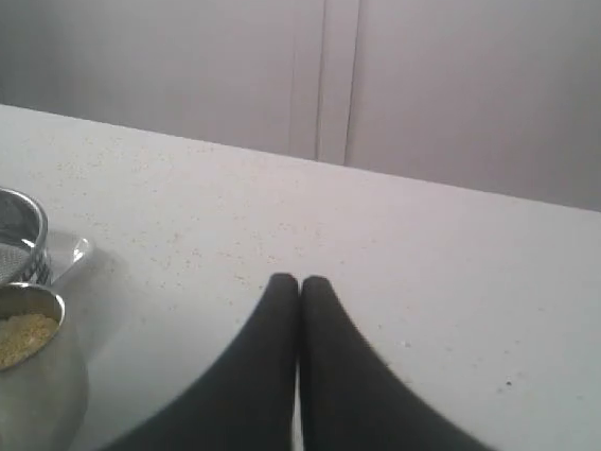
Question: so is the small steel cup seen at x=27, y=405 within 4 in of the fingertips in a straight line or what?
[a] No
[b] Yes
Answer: [a] No

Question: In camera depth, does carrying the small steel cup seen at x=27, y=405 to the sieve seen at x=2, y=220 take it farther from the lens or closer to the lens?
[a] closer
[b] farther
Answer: [b] farther

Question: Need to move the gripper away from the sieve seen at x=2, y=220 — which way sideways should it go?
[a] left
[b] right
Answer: [b] right

